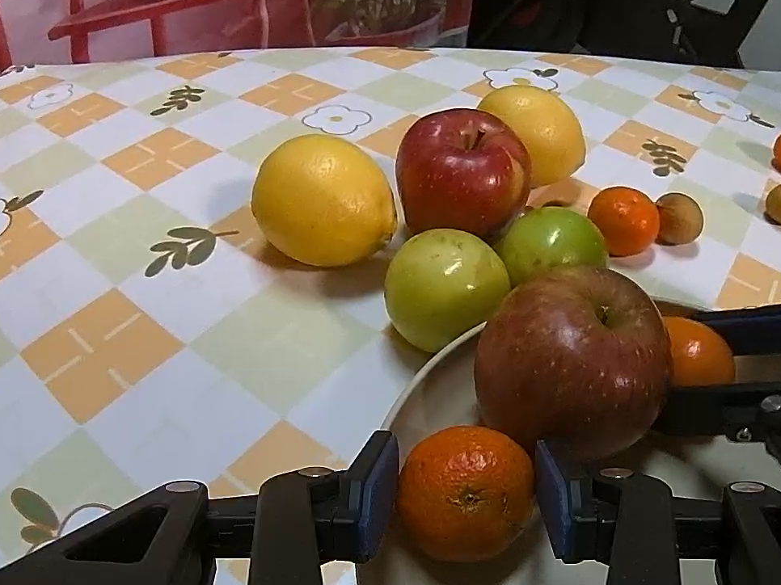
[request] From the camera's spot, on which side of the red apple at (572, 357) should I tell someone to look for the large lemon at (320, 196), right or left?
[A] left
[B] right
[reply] A
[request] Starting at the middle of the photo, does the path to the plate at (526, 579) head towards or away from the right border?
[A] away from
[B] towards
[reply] B
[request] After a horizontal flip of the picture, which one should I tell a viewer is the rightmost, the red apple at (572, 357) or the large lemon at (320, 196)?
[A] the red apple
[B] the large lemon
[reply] B
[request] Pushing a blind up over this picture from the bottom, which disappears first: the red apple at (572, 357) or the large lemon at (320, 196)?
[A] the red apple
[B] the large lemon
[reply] A
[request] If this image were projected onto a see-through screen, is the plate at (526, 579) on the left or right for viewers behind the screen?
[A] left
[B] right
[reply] A
